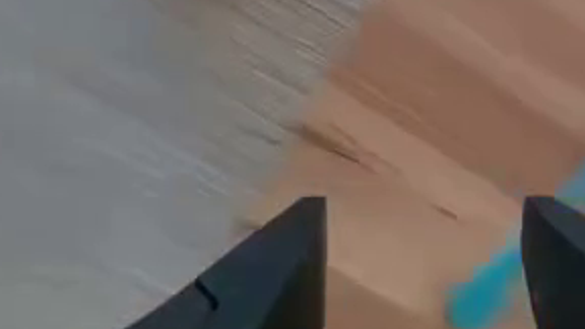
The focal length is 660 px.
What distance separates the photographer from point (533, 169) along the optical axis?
236mm

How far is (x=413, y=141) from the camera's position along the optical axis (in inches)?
9.16

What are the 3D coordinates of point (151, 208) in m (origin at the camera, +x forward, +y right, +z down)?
(0.231, -0.046, 0.014)

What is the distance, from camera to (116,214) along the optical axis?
0.230 metres

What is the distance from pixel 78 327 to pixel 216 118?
0.083 meters

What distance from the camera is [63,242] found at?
0.757ft

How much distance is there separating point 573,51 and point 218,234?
0.144 m

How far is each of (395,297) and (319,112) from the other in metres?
0.072

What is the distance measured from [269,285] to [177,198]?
160 mm

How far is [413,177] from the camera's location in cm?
23.4

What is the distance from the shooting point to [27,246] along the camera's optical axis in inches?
9.07

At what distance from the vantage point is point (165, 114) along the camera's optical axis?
227 mm

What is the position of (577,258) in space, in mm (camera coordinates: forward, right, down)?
(81, 36, 12)

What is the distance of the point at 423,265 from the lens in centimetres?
23.8
